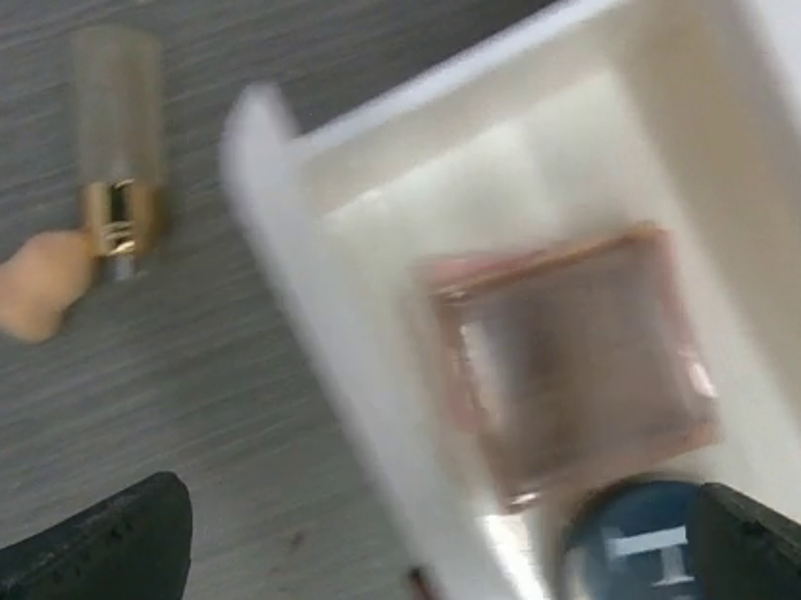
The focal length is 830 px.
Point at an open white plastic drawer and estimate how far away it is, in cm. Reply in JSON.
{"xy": [347, 354], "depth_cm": 19.0}
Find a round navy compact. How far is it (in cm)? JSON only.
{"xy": [634, 585], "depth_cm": 23.7}
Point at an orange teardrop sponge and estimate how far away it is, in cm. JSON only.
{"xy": [35, 289], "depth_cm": 36.3}
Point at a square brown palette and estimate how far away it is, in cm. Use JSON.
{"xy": [572, 364], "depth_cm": 23.7}
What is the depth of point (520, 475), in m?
0.240
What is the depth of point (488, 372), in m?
0.237
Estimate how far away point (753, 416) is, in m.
0.262
